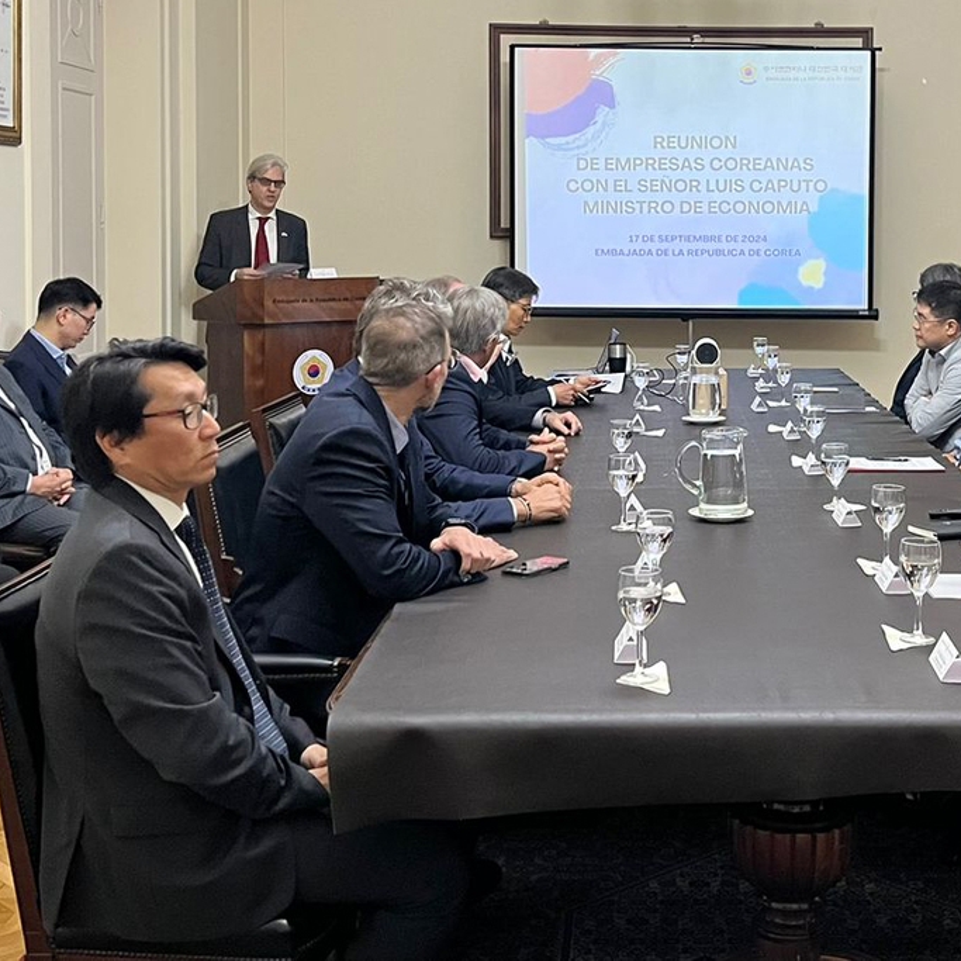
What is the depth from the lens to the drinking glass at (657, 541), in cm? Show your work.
Edge pixels: (656, 508), (651, 567)
Actual span across the view ~ 10.8 cm
Span in the image = sqrt((656 - 651)**2 + (567 - 508)**2) = 59 px
Focal length ~ 1760 px
Distance from the camera = focal length * actual span / span in the image = 1760 * 10.8 / 59 = 322.2 cm
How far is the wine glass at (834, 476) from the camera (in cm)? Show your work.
Edge pixels: (826, 442), (834, 510)
Actual span across the view ~ 16.4 cm
Span in the image = sqrt((834 - 826)**2 + (510 - 442)**2) = 68 px
Distance from the camera = focal length * actual span / span in the image = 1760 * 16.4 / 68 = 424.5 cm
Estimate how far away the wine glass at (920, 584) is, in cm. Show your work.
Edge pixels: (919, 536), (909, 648)
Actual span across the view ~ 18.0 cm
Span in the image = sqrt((919 - 909)**2 + (648 - 536)**2) = 112 px
Distance from the camera = focal length * actual span / span in the image = 1760 * 18.0 / 112 = 282.9 cm
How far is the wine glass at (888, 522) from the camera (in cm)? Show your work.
Edge pixels: (888, 483), (888, 562)
Actual span across the view ~ 15.4 cm
Span in the image = 562 - 483 = 79 px
Distance from the camera = focal length * actual span / span in the image = 1760 * 15.4 / 79 = 343.1 cm
